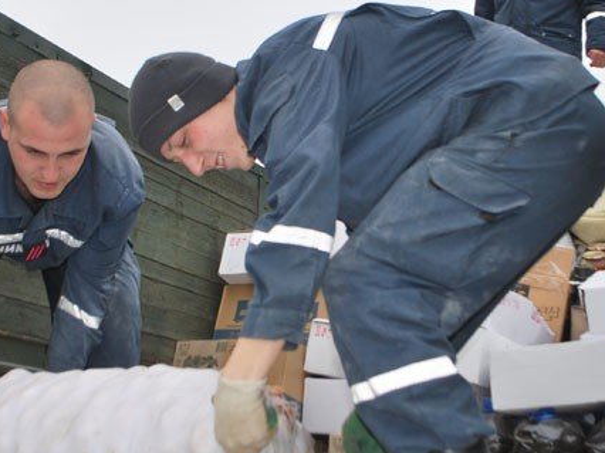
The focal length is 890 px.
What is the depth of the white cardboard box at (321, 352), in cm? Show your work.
Endpoints: (323, 317), (323, 377)
Real size ≈ 23.1 cm
Size in pixels = 377 - 317 = 60 px
Distance from the camera = focal length · real size / size in pixels = 890 · 23.1 / 60 = 342.6 cm
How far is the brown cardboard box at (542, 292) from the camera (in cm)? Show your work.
Endpoints: (570, 243), (558, 341)
Real size ≈ 40.9 cm
Size in pixels = √((570 - 558)² + (341 - 243)²) = 99 px
Distance from the camera = focal length · real size / size in pixels = 890 · 40.9 / 99 = 367.7 cm
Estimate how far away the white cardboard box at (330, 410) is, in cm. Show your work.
Endpoints: (327, 378), (327, 435)
Real size ≈ 21.4 cm
Size in pixels = 435 - 378 = 57 px
Distance from the camera = focal length · real size / size in pixels = 890 · 21.4 / 57 = 334.1 cm
